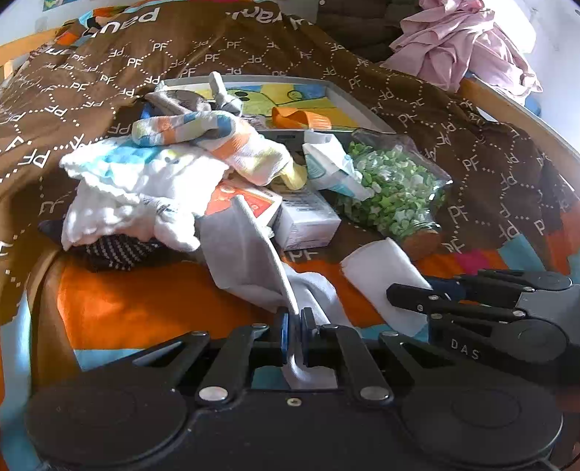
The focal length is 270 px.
Question: Which is nearer to the camera, would you say: the tissue pack @ [328, 165] or the pink garment @ [464, 43]?
Answer: the tissue pack

Question: Say the depth of the spot at [436, 288].
Answer: 7.2 inches

Question: The long white sock @ [251, 252] — depth?
Answer: 6.1 inches

